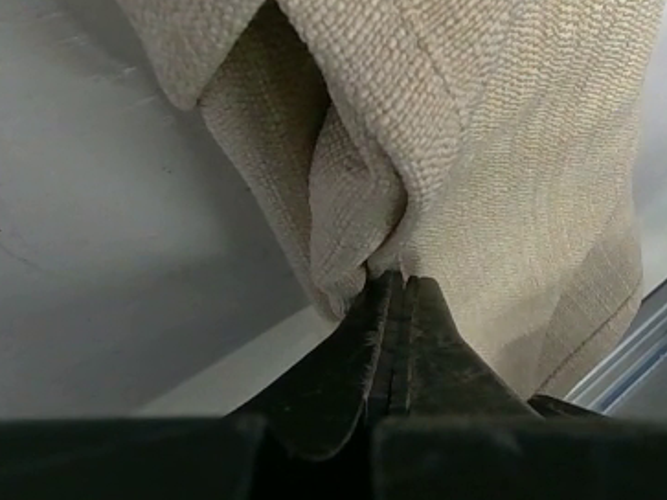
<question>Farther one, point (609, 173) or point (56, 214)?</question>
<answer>I think point (609, 173).</answer>
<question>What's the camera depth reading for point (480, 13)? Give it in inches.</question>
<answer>It's about 3.4 inches away.</answer>
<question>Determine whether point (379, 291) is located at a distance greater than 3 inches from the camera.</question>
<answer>yes</answer>
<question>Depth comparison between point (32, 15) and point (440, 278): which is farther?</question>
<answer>That would be point (440, 278).</answer>
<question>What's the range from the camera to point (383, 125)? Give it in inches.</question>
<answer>Somewhere near 3.5 inches.</answer>
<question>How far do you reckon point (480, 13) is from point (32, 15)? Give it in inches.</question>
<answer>Estimated: 2.0 inches.</answer>
